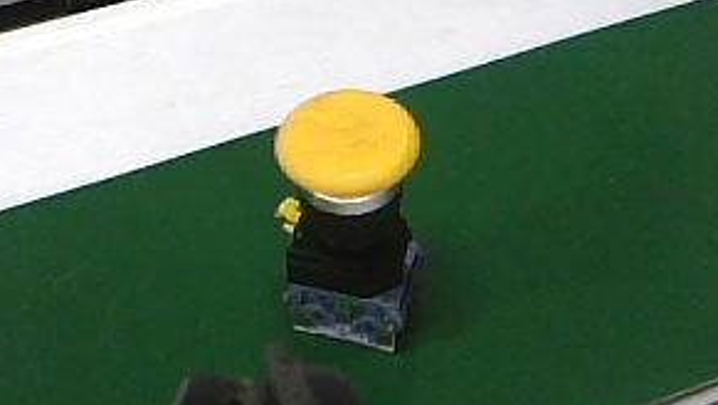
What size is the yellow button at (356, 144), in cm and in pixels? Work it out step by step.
Physical size: about 3.7 cm
Edge pixels: (275, 144), (418, 144)
Size in the image = 418 - 275 = 143 px
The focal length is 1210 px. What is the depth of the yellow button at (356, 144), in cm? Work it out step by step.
Depth = focal length * physical size / size in the image = 1210 * 3.7 / 143 = 31.3 cm
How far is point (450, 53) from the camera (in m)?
0.55
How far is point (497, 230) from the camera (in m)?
0.39
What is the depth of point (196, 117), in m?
0.53
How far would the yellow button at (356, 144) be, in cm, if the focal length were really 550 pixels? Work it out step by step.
Depth = focal length * physical size / size in the image = 550 * 3.7 / 143 = 14.2 cm
